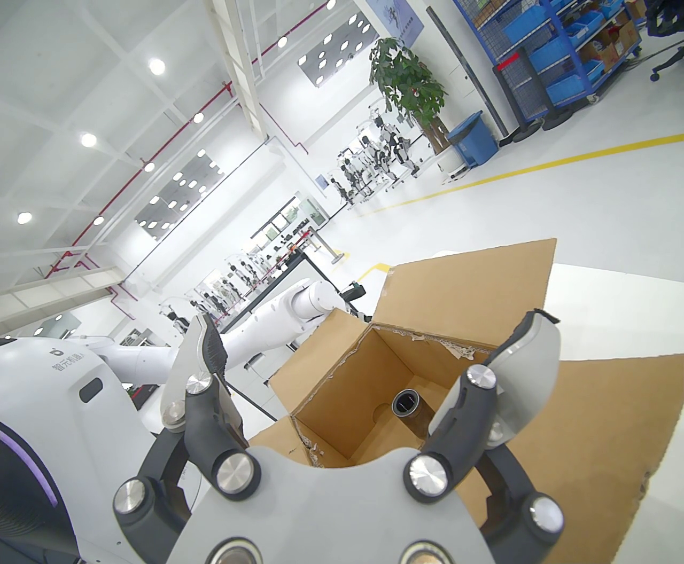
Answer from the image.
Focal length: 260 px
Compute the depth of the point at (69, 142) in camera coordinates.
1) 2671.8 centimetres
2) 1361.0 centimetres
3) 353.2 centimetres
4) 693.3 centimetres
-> 3)
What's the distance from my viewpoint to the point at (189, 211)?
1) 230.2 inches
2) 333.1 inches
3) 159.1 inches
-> 1)
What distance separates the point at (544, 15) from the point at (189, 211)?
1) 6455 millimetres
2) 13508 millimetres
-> 1)
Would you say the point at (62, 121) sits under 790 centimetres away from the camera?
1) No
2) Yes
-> 2)
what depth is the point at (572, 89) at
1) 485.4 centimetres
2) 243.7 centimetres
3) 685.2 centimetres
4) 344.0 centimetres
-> 2)
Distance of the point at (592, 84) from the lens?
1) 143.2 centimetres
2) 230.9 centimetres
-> 2)
